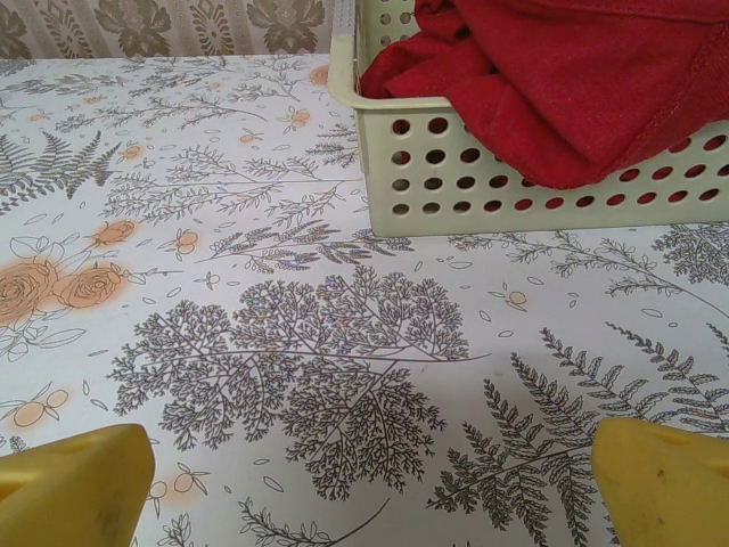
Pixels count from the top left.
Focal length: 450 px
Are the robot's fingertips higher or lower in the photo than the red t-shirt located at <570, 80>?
The robot's fingertips are lower in the photo.

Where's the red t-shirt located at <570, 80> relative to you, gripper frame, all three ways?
Approximately 6.1 centimeters to the right, 6.8 centimeters up and 7.6 centimeters forward.

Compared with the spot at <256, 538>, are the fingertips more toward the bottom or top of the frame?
The fingertips are closer to the top edge than the spot at <256, 538>.

